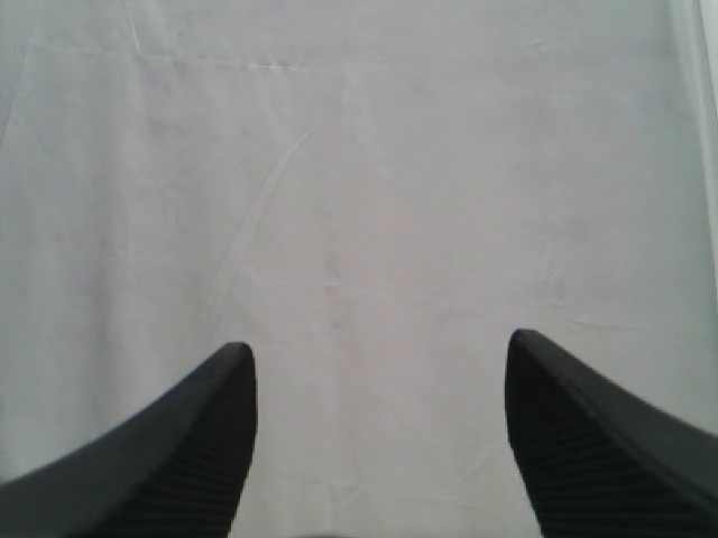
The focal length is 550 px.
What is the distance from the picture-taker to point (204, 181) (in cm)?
88.1

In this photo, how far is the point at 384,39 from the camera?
2.869ft

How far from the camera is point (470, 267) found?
74.3 centimetres

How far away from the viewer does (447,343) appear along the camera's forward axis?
72.9 cm

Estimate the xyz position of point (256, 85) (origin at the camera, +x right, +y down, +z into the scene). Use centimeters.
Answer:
(-16.6, -26.4, 90.9)

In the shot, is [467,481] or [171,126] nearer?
[467,481]

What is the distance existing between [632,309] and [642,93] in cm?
29.8

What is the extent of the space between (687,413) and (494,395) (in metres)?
0.218

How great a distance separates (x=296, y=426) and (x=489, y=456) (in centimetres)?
25.5

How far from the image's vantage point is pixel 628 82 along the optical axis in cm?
76.6

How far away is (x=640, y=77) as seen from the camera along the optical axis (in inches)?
30.11

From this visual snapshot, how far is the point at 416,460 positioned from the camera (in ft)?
2.332

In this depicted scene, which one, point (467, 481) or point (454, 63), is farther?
point (454, 63)

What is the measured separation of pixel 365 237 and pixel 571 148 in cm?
30.7

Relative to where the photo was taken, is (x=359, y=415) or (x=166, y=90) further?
(x=166, y=90)

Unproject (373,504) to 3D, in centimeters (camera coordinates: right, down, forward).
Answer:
(2.0, 33.0, 71.2)

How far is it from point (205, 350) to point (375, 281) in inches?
10.63

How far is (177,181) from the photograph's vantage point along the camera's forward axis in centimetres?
88.7

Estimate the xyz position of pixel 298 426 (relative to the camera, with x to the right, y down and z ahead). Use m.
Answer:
(-0.080, 0.244, 0.753)

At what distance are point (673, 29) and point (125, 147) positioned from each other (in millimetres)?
841

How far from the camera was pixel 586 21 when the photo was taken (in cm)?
80.2
